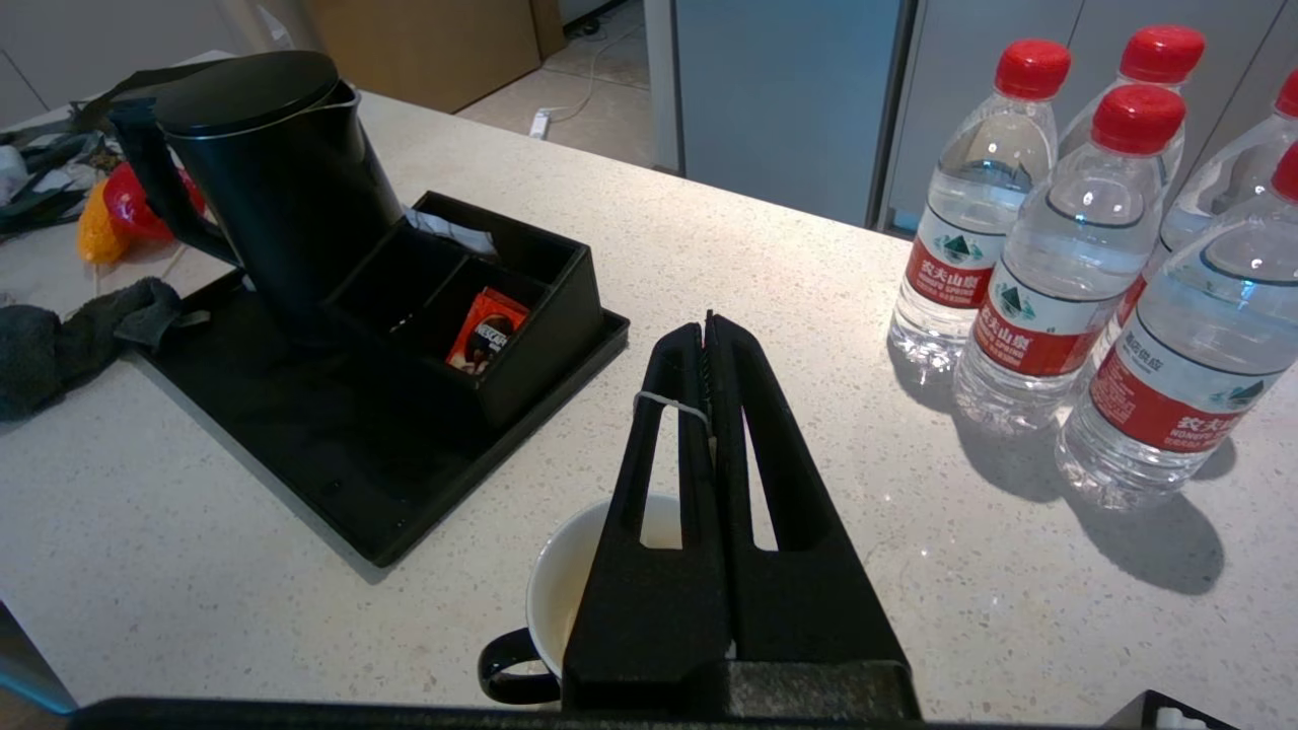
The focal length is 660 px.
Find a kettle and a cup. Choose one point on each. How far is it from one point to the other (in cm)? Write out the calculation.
Kettle: pixel (255, 120), depth: about 40.3 cm
Cup: pixel (556, 586), depth: about 28.3 cm
Offset in the image plane: about 32.3 cm
Depth offset = 40.3 - 28.3 = 12.0 cm
Total distance = sqrt(offset in the image plane^2 + depth offset^2) = sqrt(32.3^2 + 12.0^2) = 34.5 cm
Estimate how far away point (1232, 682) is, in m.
0.304
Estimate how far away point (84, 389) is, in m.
0.523
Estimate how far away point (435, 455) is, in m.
0.439
